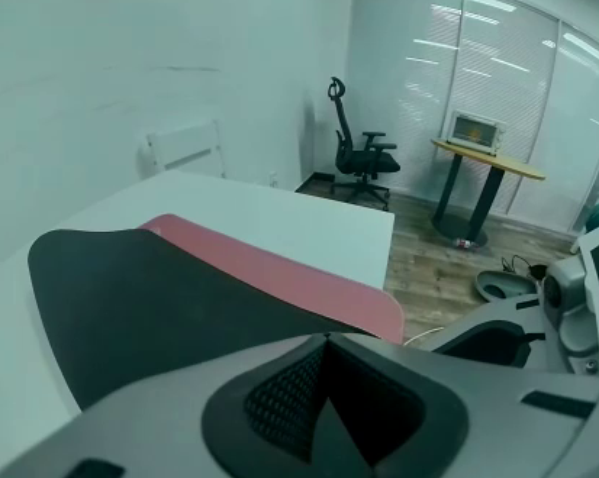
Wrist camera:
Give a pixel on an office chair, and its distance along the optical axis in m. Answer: 364,164, 1.91m
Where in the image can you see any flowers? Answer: not in frame
